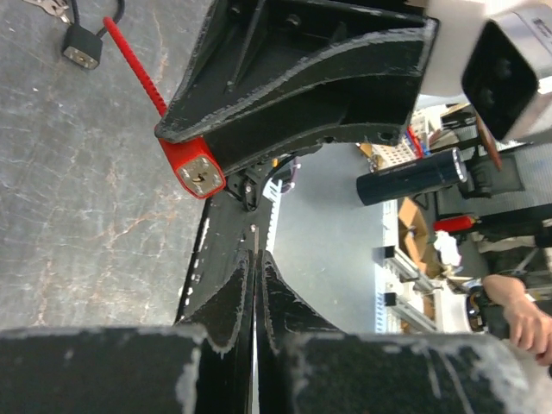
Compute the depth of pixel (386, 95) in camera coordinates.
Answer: 19.7 centimetres
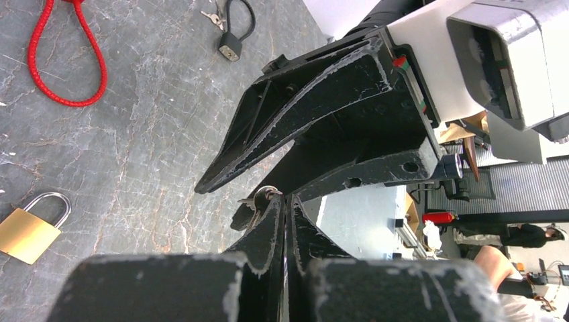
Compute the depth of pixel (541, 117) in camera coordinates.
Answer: 10.2 centimetres
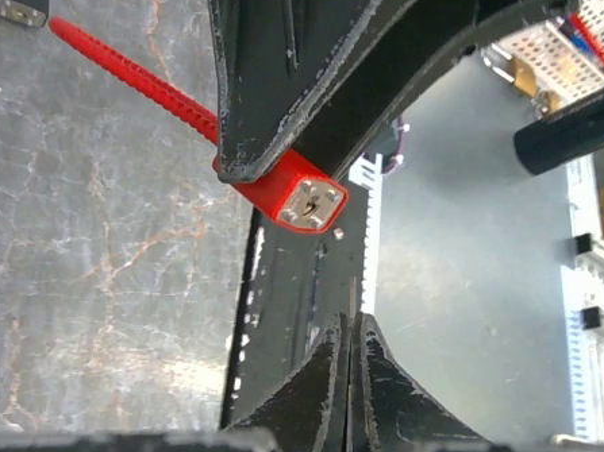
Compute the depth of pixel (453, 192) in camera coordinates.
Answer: 66.2 centimetres
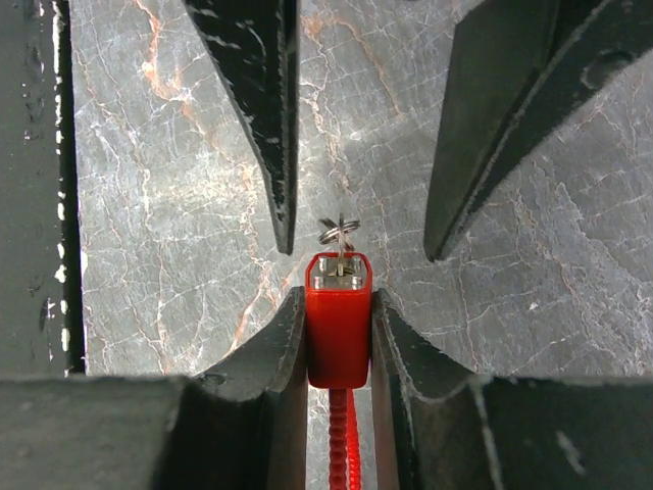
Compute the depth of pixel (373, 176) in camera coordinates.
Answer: 22.0 centimetres
